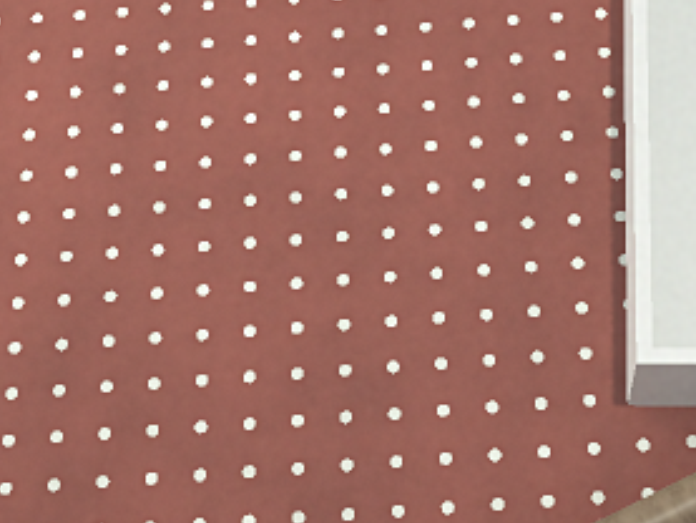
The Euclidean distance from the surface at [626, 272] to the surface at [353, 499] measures 17.9 cm.
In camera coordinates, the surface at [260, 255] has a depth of 67.9 cm.
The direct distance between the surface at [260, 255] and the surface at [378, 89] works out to 11.4 cm.
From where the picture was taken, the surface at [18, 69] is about 74.2 cm away.
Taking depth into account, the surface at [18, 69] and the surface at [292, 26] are 15.5 cm apart.
